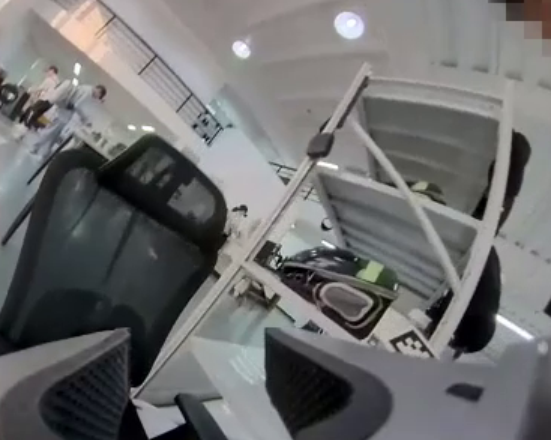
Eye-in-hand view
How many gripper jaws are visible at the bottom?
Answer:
There are two gripper jaws at the bottom.
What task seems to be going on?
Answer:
Perhaps handling items on a rack
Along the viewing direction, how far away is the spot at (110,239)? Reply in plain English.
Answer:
As far as I can tell, the spot at (110,239) is 42.3 cm from the camera.
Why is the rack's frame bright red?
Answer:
It isn't red; it's whitish.
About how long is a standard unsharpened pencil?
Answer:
A standard unsharpened pencil is about 19 cm long.
